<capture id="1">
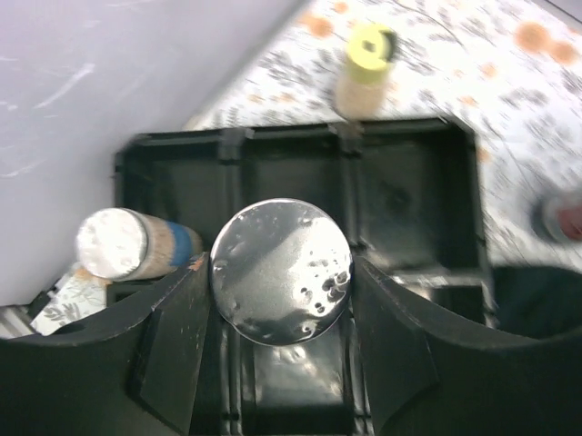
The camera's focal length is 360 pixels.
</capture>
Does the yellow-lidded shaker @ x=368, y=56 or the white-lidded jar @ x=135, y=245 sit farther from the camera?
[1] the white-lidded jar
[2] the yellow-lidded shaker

[2] the yellow-lidded shaker

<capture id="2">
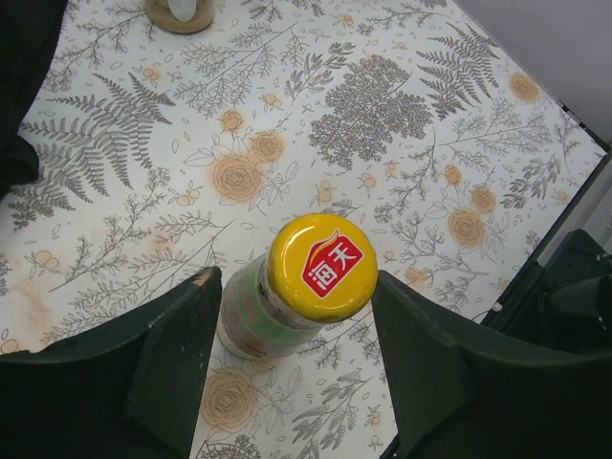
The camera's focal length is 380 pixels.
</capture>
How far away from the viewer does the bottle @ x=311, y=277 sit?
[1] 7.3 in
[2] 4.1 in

[2] 4.1 in

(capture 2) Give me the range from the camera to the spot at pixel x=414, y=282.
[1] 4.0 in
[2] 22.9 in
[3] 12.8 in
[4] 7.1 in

[3] 12.8 in

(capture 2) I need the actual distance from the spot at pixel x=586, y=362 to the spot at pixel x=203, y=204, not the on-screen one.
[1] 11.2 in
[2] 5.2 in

[1] 11.2 in

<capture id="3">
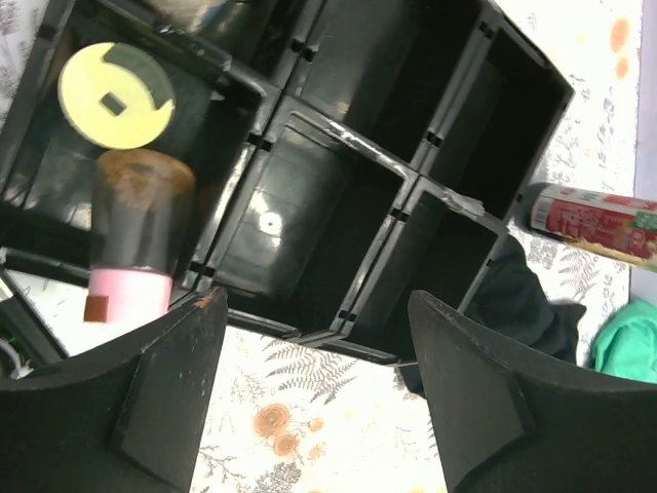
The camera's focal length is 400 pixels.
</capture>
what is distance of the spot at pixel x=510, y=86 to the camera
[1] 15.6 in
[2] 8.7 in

[1] 15.6 in

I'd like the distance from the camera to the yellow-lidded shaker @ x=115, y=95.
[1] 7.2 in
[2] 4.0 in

[1] 7.2 in

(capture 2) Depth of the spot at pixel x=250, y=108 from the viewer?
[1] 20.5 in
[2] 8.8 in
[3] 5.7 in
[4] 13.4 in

[4] 13.4 in

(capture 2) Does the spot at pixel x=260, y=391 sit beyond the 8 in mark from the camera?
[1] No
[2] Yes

[2] Yes

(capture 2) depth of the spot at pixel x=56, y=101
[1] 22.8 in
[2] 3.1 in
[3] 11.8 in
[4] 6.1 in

[3] 11.8 in

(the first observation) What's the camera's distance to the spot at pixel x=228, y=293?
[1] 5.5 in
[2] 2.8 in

[1] 5.5 in

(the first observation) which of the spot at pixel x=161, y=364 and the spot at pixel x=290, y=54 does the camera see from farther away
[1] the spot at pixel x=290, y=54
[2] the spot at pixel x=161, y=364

[1] the spot at pixel x=290, y=54

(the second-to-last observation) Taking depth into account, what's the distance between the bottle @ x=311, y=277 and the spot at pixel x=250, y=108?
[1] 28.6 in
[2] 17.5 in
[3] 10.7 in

[3] 10.7 in

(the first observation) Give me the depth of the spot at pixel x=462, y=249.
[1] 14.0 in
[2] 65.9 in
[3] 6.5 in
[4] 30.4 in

[1] 14.0 in

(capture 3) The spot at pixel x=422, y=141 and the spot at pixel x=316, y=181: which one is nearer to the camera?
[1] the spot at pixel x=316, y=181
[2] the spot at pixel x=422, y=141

[2] the spot at pixel x=422, y=141

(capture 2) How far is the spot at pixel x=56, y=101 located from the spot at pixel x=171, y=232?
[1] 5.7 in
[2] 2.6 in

[1] 5.7 in

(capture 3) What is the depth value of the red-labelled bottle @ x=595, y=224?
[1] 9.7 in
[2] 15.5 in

[2] 15.5 in

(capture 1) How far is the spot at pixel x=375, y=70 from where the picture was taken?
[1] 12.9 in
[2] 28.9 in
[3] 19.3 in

[1] 12.9 in

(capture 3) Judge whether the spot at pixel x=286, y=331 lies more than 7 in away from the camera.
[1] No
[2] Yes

[2] Yes

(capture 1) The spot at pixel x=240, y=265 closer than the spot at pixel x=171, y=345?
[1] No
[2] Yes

[1] No

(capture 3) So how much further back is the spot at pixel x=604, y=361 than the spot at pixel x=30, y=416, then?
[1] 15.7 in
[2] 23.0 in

[2] 23.0 in

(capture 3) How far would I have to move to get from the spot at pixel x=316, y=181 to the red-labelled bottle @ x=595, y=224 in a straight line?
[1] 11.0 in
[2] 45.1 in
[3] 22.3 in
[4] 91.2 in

[1] 11.0 in

